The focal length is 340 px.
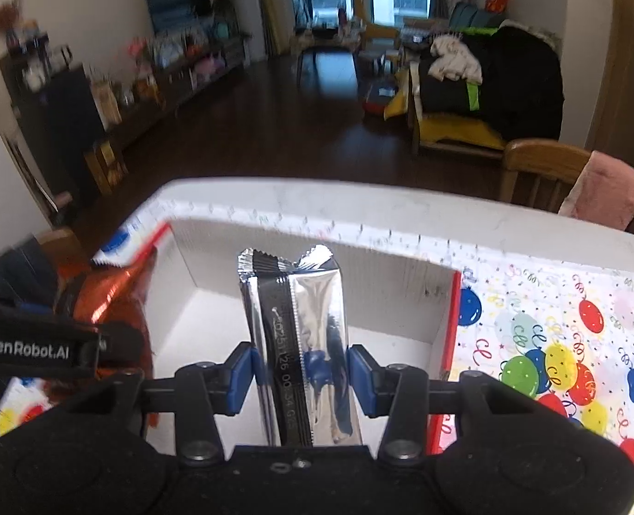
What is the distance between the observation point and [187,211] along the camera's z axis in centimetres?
51.0

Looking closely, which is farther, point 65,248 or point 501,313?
point 65,248

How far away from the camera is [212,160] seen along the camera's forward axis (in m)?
2.128

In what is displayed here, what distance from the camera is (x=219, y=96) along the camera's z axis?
3.114m

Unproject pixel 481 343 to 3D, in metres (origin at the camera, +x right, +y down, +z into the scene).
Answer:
(0.169, 0.086, 0.316)

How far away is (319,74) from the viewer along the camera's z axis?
3.295 meters

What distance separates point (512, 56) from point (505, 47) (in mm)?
60

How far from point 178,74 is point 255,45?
63.96 inches

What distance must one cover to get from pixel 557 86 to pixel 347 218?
1.709m

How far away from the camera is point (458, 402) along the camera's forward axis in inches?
3.21

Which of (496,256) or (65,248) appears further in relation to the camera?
(65,248)

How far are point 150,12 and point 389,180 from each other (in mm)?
2830

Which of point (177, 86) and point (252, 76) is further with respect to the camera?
point (252, 76)

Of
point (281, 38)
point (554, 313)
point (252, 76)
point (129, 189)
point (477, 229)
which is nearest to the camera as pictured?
point (554, 313)

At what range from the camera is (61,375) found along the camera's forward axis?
9.0 cm

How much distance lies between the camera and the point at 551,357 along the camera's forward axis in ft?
0.955

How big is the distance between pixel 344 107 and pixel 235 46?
203.7 cm

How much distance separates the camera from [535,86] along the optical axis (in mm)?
1324

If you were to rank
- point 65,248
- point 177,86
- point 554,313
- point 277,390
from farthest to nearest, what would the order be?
1. point 177,86
2. point 65,248
3. point 554,313
4. point 277,390

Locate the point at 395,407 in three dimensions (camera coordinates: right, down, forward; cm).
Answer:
(1.9, 3.5, 7.4)

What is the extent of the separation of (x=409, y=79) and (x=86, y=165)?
207.0 cm

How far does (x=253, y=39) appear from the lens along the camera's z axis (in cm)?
380.9

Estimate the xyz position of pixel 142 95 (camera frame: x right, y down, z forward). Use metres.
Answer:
(-1.444, -1.377, 2.390)
